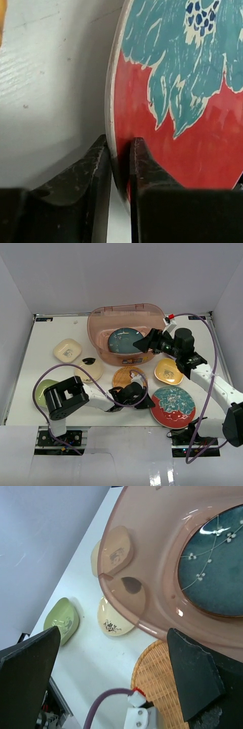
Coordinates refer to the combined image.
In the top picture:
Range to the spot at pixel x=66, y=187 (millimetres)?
approximately 81 mm
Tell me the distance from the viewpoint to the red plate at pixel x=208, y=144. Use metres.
approximately 0.225 m
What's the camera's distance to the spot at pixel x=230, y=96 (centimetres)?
approximately 23.2 cm
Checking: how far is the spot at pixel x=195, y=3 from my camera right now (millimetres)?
approximately 170 mm
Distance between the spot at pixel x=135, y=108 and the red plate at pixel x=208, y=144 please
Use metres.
approximately 0.099 m
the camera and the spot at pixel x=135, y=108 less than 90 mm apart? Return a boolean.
false
